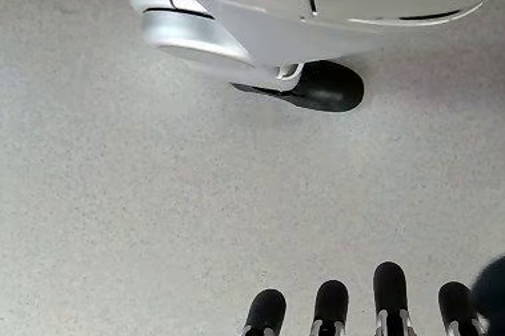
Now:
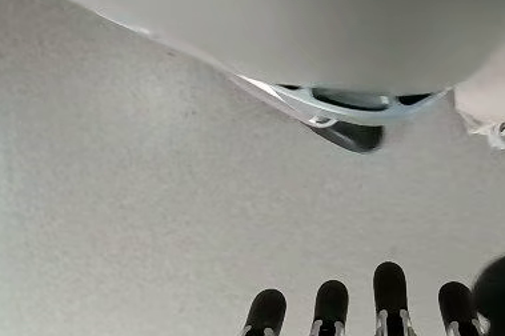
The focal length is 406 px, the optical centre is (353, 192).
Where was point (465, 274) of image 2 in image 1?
hidden
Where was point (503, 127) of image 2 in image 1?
out of view
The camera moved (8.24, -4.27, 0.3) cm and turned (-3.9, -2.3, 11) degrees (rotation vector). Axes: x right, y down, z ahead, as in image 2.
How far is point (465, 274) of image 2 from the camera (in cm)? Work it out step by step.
Same point in image 1: hidden, so can't triangulate
Depth by eye ~ 59.3 cm
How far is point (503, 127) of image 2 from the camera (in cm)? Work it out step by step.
Same point in image 1: out of view, so can't triangulate
Depth by eye ~ 52.7 cm
